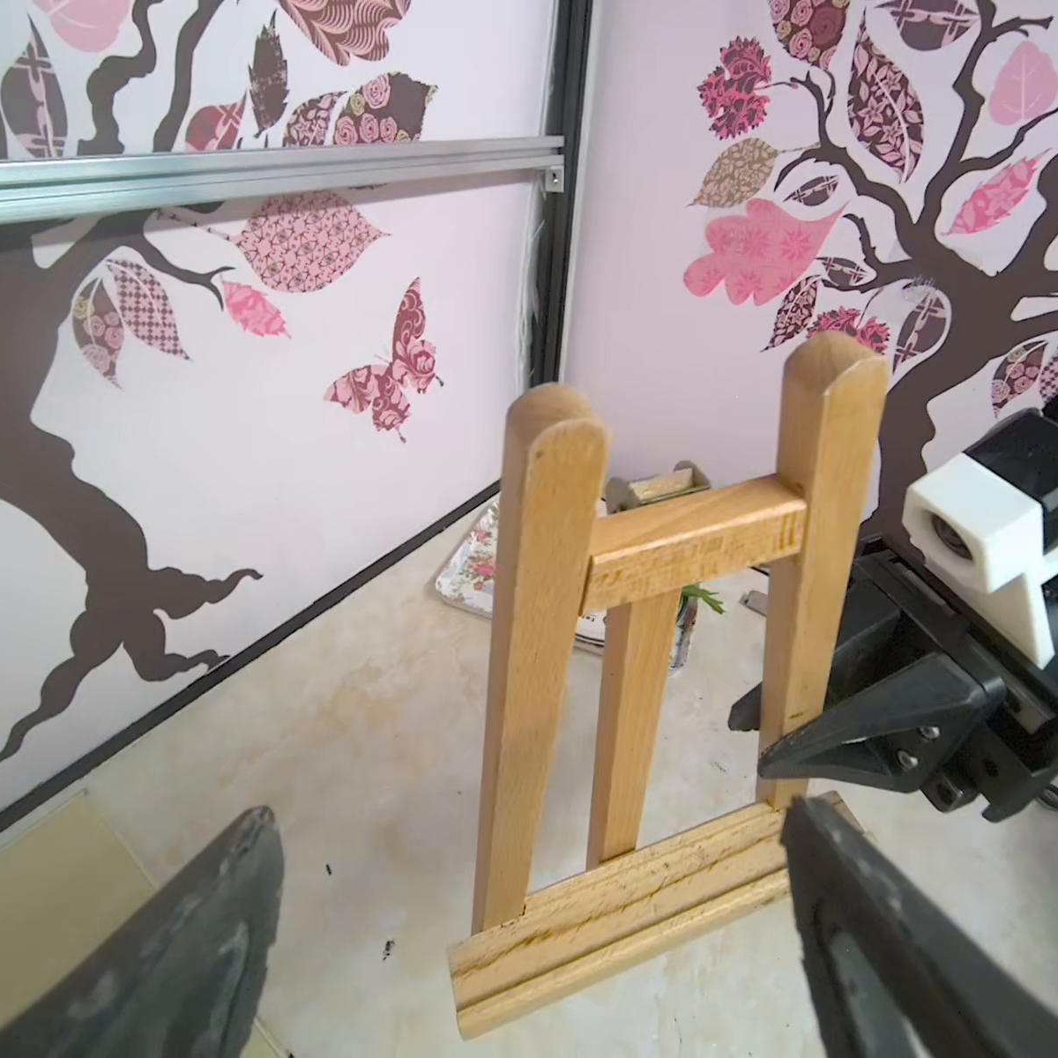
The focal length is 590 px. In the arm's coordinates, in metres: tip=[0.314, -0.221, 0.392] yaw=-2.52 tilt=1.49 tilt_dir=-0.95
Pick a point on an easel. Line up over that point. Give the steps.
Easel: pixel (552, 938)
Spot straight below the gripper: below the picture
Offset right in the picture ≈ 0.016 m
Offset up in the picture ≈ 0.062 m
Picture right, in the arm's axes = (cos(yaw), sin(yaw)) = (cos(-2.52), sin(-2.52)) = (-0.813, -0.582)
Picture up, in the arm's axes = (-sin(yaw), cos(yaw)) = (0.582, -0.813)
Move = offset right · picture right + offset up · picture up = 0.016 · (-0.813, -0.582) + 0.062 · (0.582, -0.813) = (0.023, -0.060) m
Target = tip + move = (0.314, -0.221) + (0.023, -0.060) = (0.337, -0.281) m
Length of the move = √(0.023² + (-0.060)²) = 0.064 m
Lined up already (within 0.02 m)? 0.064 ≥ 0.02, so no
